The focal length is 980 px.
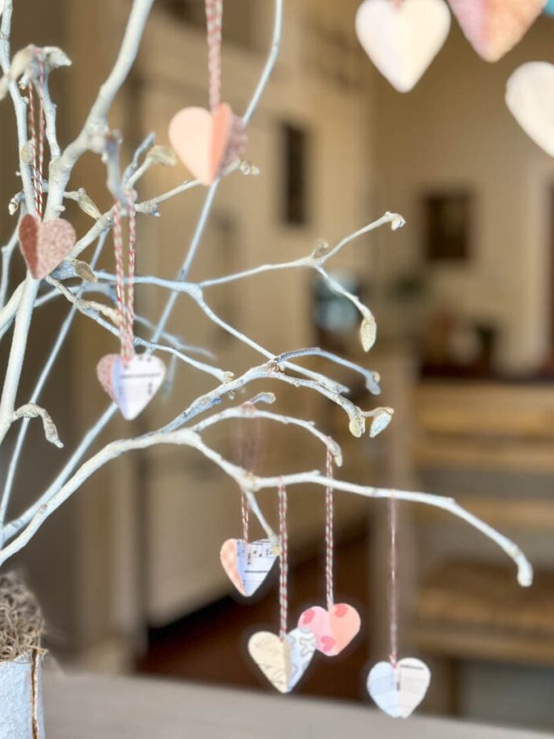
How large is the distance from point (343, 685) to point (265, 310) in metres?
1.71

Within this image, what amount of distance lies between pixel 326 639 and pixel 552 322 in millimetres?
6024

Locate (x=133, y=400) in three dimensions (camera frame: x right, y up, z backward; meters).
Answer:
(-0.07, -0.02, -0.47)

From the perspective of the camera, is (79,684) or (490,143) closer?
(79,684)

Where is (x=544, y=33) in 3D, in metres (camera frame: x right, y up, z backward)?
(1.65, 2.07, -6.03)

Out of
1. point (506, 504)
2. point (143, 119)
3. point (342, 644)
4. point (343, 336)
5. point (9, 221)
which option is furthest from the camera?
point (343, 336)

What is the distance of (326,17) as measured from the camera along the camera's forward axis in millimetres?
4772

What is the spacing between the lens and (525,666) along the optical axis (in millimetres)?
2096

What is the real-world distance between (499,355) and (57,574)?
4136mm

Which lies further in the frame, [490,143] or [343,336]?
[490,143]

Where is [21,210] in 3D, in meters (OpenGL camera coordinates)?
(-0.16, 0.10, -0.60)

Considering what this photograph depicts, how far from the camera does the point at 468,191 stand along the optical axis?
6.21 metres

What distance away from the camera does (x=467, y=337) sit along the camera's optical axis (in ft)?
20.1

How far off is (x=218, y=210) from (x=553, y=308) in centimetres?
346

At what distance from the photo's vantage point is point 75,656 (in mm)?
2645

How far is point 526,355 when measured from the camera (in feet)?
20.2

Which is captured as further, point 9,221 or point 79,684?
point 9,221

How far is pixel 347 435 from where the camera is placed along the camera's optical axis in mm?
4284

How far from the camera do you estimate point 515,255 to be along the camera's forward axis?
241 inches

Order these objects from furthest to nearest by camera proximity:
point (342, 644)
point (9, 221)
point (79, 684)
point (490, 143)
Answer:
point (490, 143) → point (9, 221) → point (79, 684) → point (342, 644)

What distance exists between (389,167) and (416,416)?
4425mm

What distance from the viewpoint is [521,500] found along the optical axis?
7.49ft

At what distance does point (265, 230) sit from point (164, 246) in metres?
0.90
